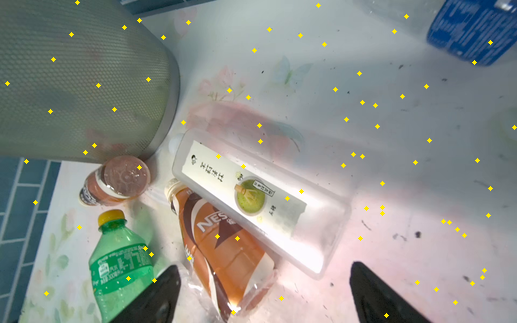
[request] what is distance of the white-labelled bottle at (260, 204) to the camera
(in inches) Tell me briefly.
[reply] Looks like 5.8 inches.
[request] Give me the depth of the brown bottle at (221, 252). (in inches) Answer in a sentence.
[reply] I'd estimate 5.9 inches.
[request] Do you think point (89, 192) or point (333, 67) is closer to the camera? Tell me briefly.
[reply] Looks like point (333, 67).
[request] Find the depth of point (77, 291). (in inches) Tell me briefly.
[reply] About 13.3 inches from the camera.
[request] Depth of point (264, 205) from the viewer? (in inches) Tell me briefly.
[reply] Somewhere near 5.7 inches.
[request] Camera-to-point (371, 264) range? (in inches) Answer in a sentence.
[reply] Point (371, 264) sits about 6.2 inches away.
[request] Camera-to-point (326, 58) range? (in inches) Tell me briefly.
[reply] Approximately 7.8 inches.
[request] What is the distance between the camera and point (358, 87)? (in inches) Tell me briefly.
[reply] About 7.1 inches from the camera.
